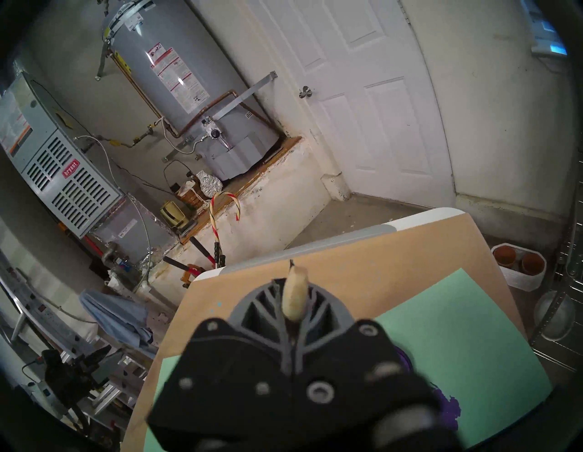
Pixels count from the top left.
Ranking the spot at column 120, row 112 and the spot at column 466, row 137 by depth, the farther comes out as the spot at column 120, row 112.
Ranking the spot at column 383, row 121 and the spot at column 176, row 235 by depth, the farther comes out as the spot at column 176, row 235.
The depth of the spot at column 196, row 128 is 1.42 m.
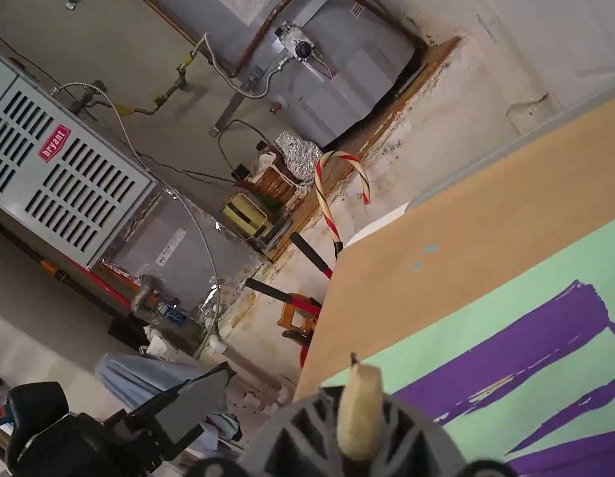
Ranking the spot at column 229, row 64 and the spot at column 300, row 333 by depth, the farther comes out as the spot at column 229, row 64.
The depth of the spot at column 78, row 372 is 1.25 m.
